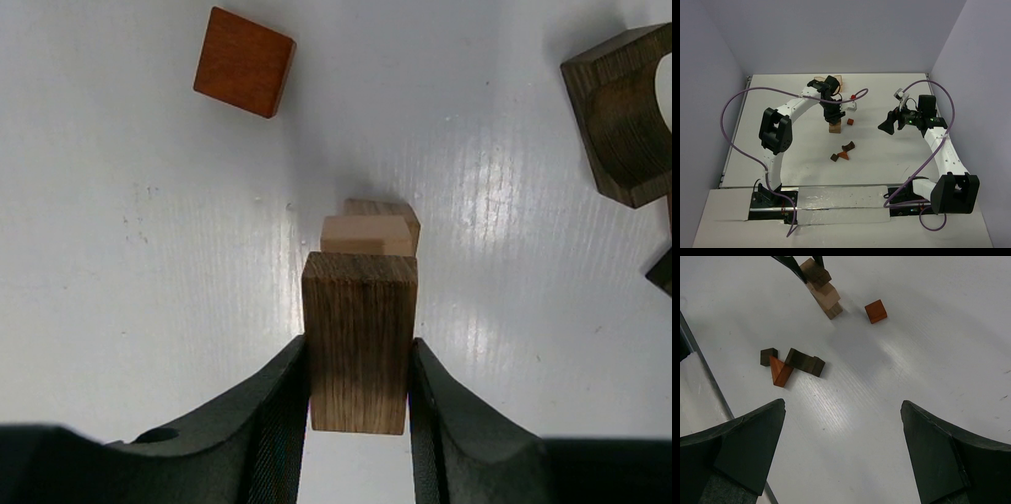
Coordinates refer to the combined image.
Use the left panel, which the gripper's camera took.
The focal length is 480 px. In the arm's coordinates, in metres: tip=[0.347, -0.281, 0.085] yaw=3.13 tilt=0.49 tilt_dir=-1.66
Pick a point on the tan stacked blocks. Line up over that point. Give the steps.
Tan stacked blocks: pixel (370, 232)
Going straight down, the gripper lands at: (359, 344)
Gap right in the picture: about 0.004 m
Gap up in the picture: about 0.029 m
Picture right, in the arm's axes = (cos(yaw), sin(yaw)) = (cos(3.13), sin(3.13)) = (-1.000, 0.012)
Picture up, in the arm's axes = (-sin(yaw), cos(yaw)) = (-0.012, -1.000)
Move = gap right * picture right + gap up * picture up = 0.004 * (-1.000, 0.012) + 0.029 * (-0.012, -1.000) = (-0.004, -0.029) m
Target = tip + move = (0.347, -0.281) + (-0.004, -0.029) = (0.343, -0.310) m
Length of the move = sqrt((-0.004)^2 + (-0.029)^2) = 0.029 m
Lined up before the move (within 0.02 m)? 0.029 >= 0.02, so no
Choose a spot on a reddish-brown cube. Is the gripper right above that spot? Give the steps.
Reddish-brown cube: pixel (242, 62)
Going straight down, the gripper lands at: (359, 344)
Gap right in the picture: about -0.042 m
Gap up in the picture: about 0.083 m
Picture right, in the arm's axes = (cos(yaw), sin(yaw)) = (cos(3.13), sin(3.13)) = (-1.000, 0.012)
Picture up, in the arm's axes = (-sin(yaw), cos(yaw)) = (-0.012, -1.000)
Move = gap right * picture right + gap up * picture up = -0.042 * (-1.000, 0.012) + 0.083 * (-0.012, -1.000) = (0.041, -0.084) m
Target = tip + move = (0.347, -0.281) + (0.041, -0.084) = (0.388, -0.365) m
Length of the move = sqrt(0.041^2 + (-0.084)^2) = 0.093 m
Lined up (within 0.02 m)? 0.093 >= 0.02, so no
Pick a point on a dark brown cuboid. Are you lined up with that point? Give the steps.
Dark brown cuboid: pixel (359, 321)
Going straight down, the gripper lands at: (359, 344)
Gap right in the picture: about 0.001 m
Gap up in the picture: about 0.017 m
Picture right, in the arm's axes = (cos(yaw), sin(yaw)) = (cos(3.13), sin(3.13)) = (-1.000, 0.012)
Picture up, in the arm's axes = (-sin(yaw), cos(yaw)) = (-0.012, -1.000)
Move = gap right * picture right + gap up * picture up = 0.001 * (-1.000, 0.012) + 0.017 * (-0.012, -1.000) = (-0.001, -0.017) m
Target = tip + move = (0.347, -0.281) + (-0.001, -0.017) = (0.346, -0.298) m
Length of the move = sqrt((-0.001)^2 + (-0.017)^2) = 0.017 m
Lined up (within 0.02 m)? 0.017 < 0.02, so yes
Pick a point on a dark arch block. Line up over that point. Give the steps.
Dark arch block: pixel (627, 113)
Going straight down, the gripper lands at: (359, 344)
Gap right in the picture: about 0.107 m
Gap up in the picture: about 0.066 m
Picture right, in the arm's axes = (cos(yaw), sin(yaw)) = (cos(3.13), sin(3.13)) = (-1.000, 0.012)
Picture up, in the arm's axes = (-sin(yaw), cos(yaw)) = (-0.012, -1.000)
Move = gap right * picture right + gap up * picture up = 0.107 * (-1.000, 0.012) + 0.066 * (-0.012, -1.000) = (-0.108, -0.065) m
Target = tip + move = (0.347, -0.281) + (-0.108, -0.065) = (0.239, -0.346) m
Length of the move = sqrt((-0.108)^2 + (-0.065)^2) = 0.126 m
Lined up before the move (within 0.02 m)? 0.126 >= 0.02, so no
